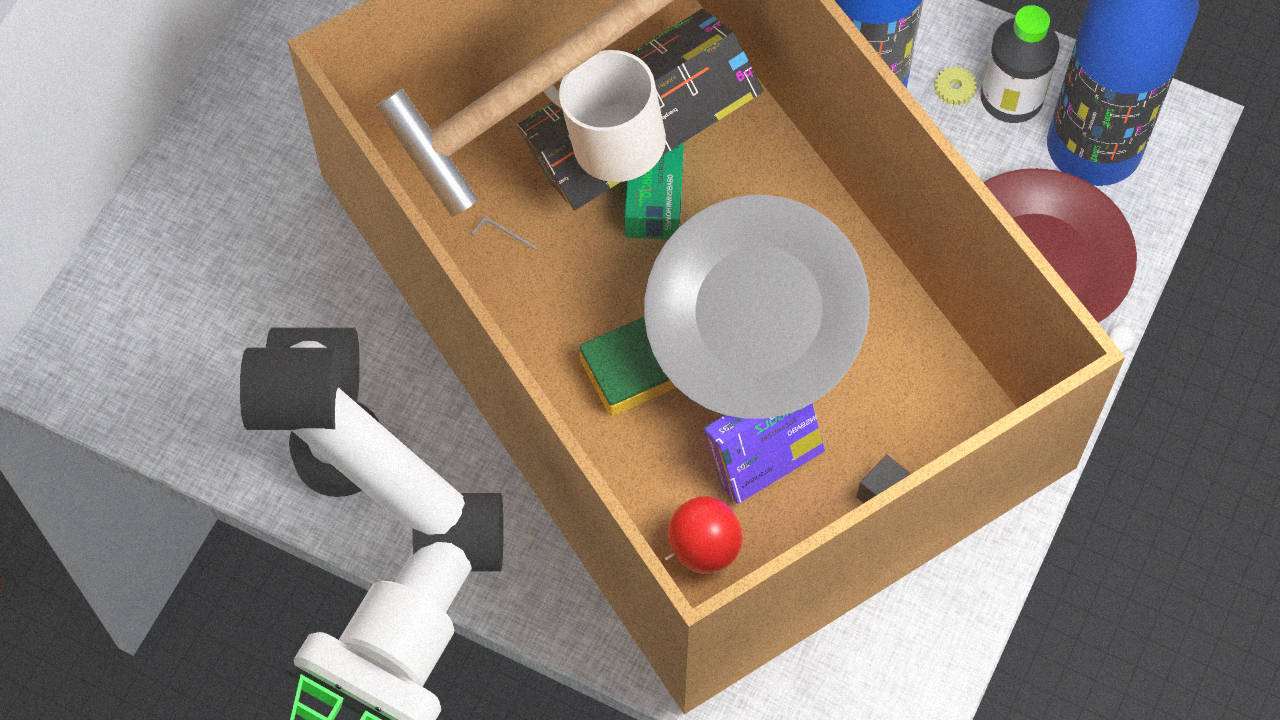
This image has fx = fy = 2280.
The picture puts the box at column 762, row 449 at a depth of 1.89 metres.
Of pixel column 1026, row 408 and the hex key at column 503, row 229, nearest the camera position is pixel column 1026, row 408.
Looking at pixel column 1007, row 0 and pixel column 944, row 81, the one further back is pixel column 1007, row 0.
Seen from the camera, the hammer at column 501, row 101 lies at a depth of 1.87 metres.
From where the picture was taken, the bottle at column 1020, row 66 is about 2.01 metres away.
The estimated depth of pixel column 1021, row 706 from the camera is 2.57 metres.
